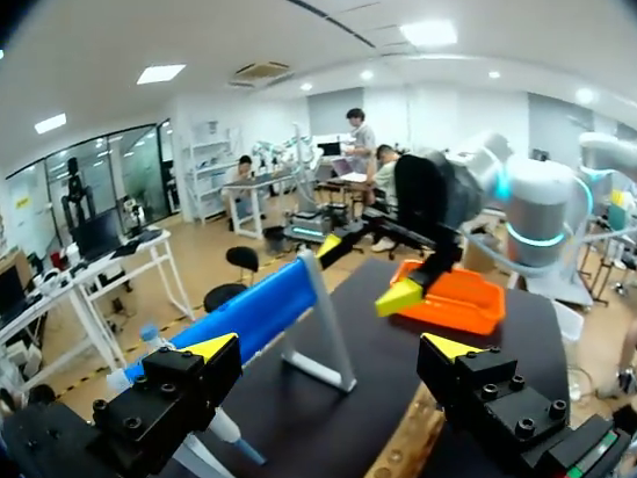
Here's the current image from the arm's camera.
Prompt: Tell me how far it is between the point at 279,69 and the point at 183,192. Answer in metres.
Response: They're about 2.904 metres apart.

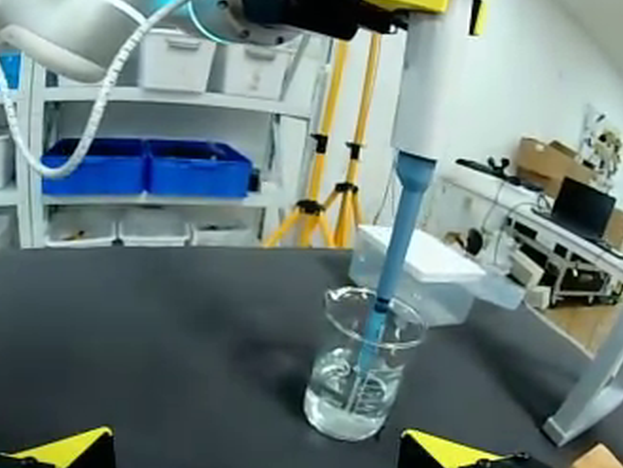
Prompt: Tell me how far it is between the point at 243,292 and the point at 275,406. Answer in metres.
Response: They're about 0.166 metres apart.

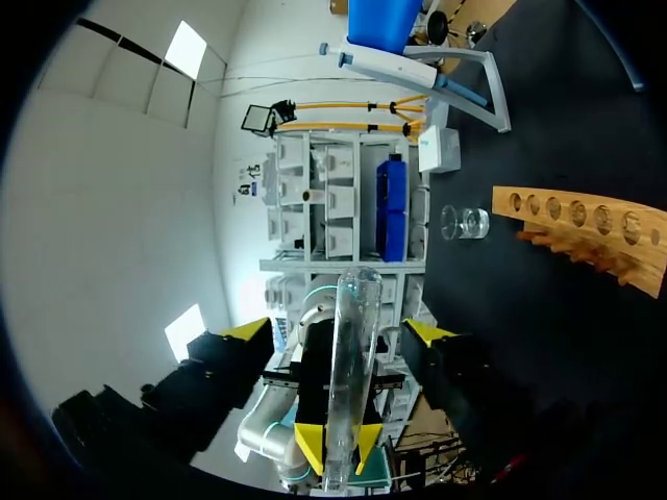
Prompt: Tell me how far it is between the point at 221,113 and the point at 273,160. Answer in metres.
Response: They're about 1.048 metres apart.

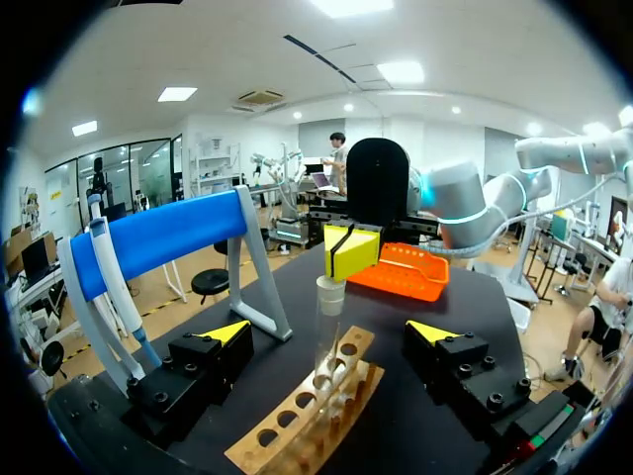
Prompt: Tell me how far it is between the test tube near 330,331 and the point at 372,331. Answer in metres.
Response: They're about 0.267 metres apart.

